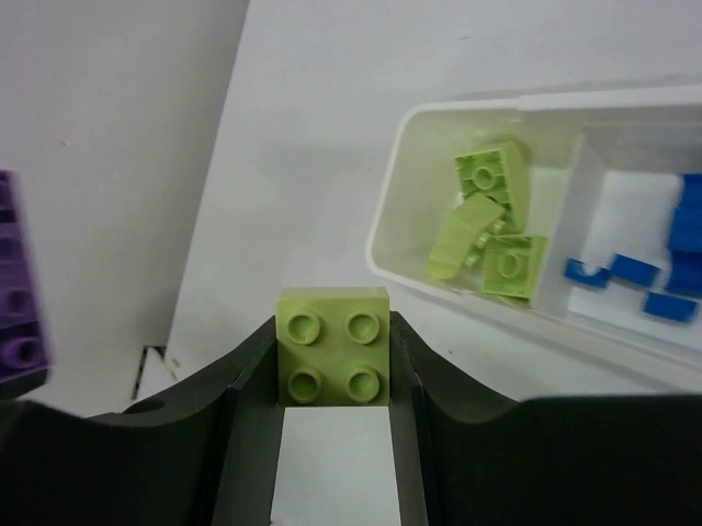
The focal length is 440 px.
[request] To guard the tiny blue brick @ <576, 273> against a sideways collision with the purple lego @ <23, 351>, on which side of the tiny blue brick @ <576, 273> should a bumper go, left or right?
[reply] Left.
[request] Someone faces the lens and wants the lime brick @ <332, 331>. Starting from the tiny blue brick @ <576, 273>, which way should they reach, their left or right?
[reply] Right.
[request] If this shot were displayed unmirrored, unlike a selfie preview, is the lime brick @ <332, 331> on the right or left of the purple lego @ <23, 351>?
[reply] Right.
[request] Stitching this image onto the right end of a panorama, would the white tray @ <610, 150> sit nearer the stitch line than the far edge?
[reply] No.
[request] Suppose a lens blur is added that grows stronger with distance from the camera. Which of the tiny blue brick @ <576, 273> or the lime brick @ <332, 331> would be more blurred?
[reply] The tiny blue brick.
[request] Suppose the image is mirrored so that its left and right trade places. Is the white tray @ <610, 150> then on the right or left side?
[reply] Left.
